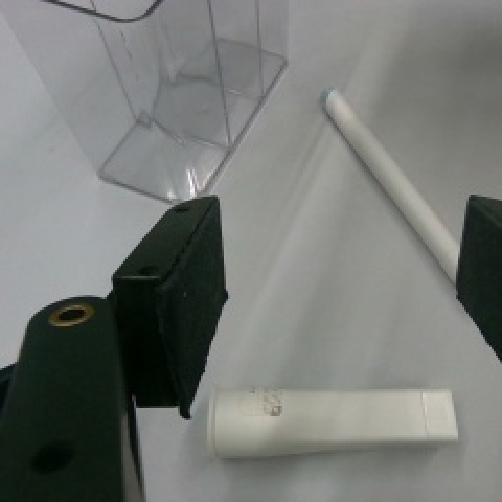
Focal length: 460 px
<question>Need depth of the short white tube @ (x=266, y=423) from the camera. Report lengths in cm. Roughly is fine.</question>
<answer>roughly 16 cm</answer>
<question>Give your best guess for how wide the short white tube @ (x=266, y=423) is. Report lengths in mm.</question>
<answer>roughly 19 mm</answer>
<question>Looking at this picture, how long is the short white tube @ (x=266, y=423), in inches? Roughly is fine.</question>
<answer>roughly 3 in</answer>
